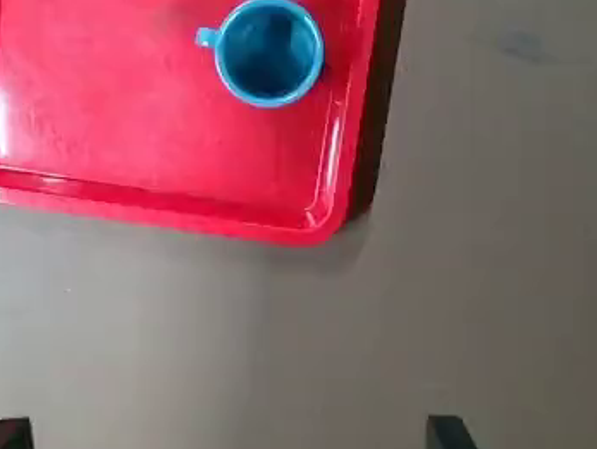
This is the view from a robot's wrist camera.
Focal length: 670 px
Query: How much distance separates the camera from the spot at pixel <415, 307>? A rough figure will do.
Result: Around 23 inches.
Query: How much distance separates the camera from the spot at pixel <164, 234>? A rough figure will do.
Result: Around 22 inches.
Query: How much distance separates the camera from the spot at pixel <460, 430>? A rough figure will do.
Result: Around 5 inches.
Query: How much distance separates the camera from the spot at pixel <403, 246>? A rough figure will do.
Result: Around 22 inches.
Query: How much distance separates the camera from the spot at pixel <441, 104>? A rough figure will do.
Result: Around 21 inches.
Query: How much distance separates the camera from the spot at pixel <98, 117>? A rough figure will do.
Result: Around 21 inches.
